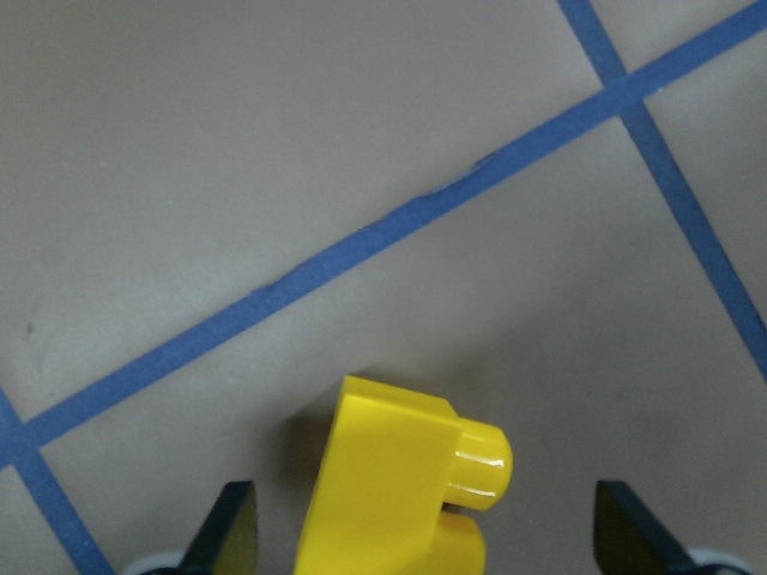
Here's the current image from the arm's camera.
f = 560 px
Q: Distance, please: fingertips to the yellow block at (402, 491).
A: I estimate 1.0 centimeters.
